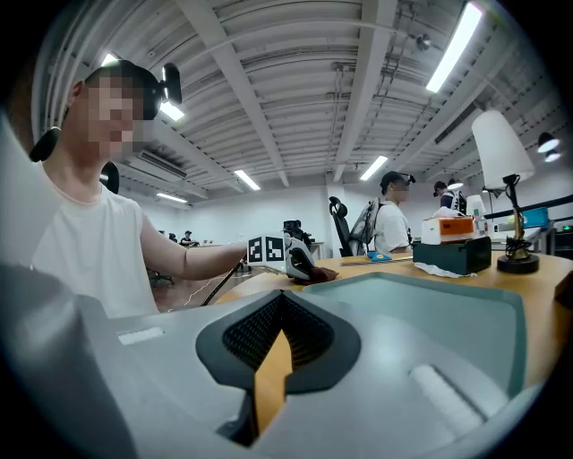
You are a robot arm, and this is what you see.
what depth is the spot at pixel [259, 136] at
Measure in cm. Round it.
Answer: 251 centimeters
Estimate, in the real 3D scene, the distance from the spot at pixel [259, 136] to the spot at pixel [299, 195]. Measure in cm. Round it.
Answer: 229 centimeters
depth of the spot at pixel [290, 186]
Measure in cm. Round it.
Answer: 443 centimeters
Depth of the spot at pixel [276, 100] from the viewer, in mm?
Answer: 1691 millimeters
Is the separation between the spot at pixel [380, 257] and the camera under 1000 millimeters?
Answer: yes
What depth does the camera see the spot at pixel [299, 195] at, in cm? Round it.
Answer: 437 centimeters
